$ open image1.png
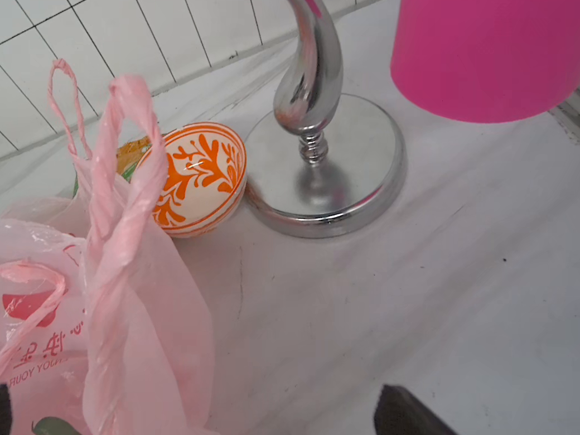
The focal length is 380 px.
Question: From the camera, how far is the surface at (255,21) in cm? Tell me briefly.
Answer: The surface at (255,21) is at a depth of 49.6 centimeters.

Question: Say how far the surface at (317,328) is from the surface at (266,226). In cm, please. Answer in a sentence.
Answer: The straight-line distance between the surface at (317,328) and the surface at (266,226) is 9.4 centimeters.

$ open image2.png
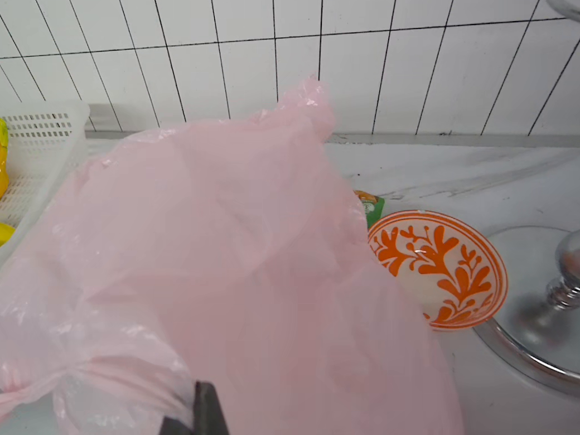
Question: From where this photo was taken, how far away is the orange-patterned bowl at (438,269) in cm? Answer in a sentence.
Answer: The camera sees the orange-patterned bowl at (438,269) at a depth of 42.5 centimeters.

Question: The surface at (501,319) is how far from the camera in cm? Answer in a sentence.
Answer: From the viewpoint of this photo, the surface at (501,319) is 40.1 centimeters away.

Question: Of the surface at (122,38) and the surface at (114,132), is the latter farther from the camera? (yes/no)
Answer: yes

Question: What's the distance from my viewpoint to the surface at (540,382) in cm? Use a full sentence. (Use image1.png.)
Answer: The distance from the camera to the surface at (540,382) comes out to 26.1 centimeters.

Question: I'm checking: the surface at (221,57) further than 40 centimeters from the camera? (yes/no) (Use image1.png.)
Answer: yes

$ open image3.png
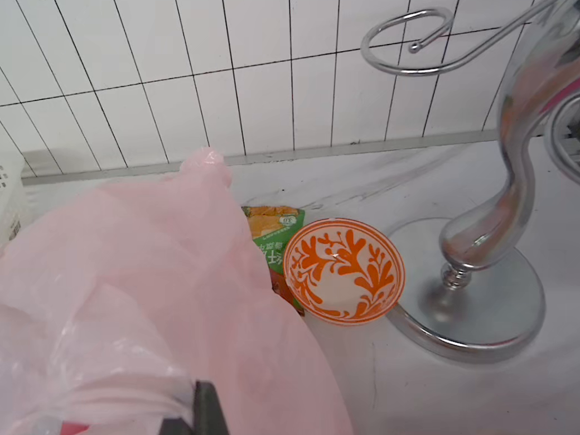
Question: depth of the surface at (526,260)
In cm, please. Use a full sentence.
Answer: The distance from the camera to the surface at (526,260) comes out to 45.7 centimeters.

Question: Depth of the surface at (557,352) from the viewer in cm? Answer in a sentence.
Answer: The z-distance from the camera to the surface at (557,352) is 42.3 centimeters.

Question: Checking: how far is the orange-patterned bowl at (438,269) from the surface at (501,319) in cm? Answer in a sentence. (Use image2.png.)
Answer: Between the orange-patterned bowl at (438,269) and the surface at (501,319), the distance is 6.0 centimeters.

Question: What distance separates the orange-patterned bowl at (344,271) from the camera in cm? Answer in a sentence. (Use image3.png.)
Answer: The distance from the camera to the orange-patterned bowl at (344,271) is 45.3 centimeters.

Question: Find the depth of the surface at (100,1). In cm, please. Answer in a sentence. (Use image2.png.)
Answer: The camera is separated from the surface at (100,1) by 45.8 centimeters.

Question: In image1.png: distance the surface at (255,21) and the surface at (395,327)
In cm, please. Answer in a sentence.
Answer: Going straight from the surface at (255,21) to the surface at (395,327) covers 39.6 centimeters.

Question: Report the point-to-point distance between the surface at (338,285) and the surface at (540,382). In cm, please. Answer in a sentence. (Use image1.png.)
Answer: The surface at (338,285) and the surface at (540,382) are 11.8 centimeters apart.

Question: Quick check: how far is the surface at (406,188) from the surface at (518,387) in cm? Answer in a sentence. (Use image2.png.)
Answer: A straight line from the surface at (406,188) to the surface at (518,387) would be 21.5 centimeters long.

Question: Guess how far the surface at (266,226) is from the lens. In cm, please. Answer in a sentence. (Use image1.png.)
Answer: The surface at (266,226) appears at a camera distance of 34.6 centimeters.

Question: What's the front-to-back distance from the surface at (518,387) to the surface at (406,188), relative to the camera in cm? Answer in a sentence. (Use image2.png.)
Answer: The offset in depth of the surface at (406,188) relative to the surface at (518,387) is 12.8 centimeters.

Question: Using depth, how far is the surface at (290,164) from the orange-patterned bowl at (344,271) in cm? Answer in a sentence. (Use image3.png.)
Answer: Between the surface at (290,164) and the orange-patterned bowl at (344,271), the distance is 19.2 centimeters.

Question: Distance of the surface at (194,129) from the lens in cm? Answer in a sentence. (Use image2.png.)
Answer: Looking through the camera, the surface at (194,129) is about 17.3 centimeters away.

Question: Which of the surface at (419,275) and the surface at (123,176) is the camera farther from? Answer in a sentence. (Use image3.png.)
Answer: Comparing the surface at (123,176) and the surface at (419,275), the more distant object is the surface at (123,176).

